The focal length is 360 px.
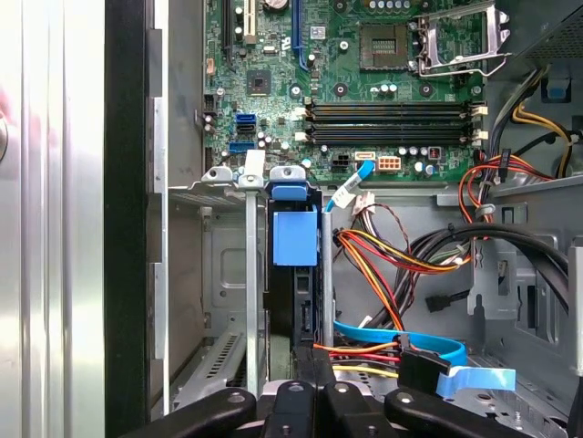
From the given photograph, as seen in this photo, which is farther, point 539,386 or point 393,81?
point 393,81

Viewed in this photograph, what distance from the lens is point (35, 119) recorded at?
337 mm

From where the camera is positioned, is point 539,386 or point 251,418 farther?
point 539,386

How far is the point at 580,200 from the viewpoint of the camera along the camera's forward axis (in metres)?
0.205

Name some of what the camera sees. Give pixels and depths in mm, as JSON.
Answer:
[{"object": "disk", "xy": [294, 239], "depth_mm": 174}]

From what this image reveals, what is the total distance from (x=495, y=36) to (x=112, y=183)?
306 mm

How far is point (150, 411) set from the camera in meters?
0.162

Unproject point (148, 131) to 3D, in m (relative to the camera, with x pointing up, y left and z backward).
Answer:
(0.042, 0.065, -0.162)

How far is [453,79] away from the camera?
0.312 meters

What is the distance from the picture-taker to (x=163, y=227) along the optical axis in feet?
0.542

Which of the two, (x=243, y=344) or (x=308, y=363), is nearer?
(x=308, y=363)

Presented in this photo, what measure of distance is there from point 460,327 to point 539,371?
8.3 centimetres

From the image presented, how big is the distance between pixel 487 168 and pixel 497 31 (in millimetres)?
109

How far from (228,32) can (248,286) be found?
237 millimetres

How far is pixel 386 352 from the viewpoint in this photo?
0.571 ft

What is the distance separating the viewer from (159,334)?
0.541 ft

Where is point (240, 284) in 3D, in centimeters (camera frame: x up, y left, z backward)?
(-5.5, 4.7, -32.7)

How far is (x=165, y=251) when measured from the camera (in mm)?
165
